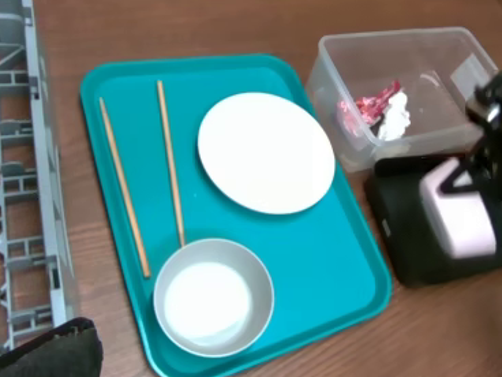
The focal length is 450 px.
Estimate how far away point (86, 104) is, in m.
0.529
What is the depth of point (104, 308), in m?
0.447
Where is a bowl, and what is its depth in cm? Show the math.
Location: (213, 284)
Edges: (171, 255), (255, 339)
Size in the image = √((255 - 171)² + (339 - 255)²) = 119 px
Real size ≈ 12.2 cm
Distance = focal length · real size / size in the image = 450 · 12.2 / 119 = 46.1 cm
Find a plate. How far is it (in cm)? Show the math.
Location: (265, 150)
Edges: (216, 103), (316, 203)
Size in the image = √((316 - 216)² + (203 - 103)²) = 141 px
Real size ≈ 18.4 cm
Distance = focal length · real size / size in the image = 450 · 18.4 / 141 = 58.7 cm
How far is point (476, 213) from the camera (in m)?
0.484
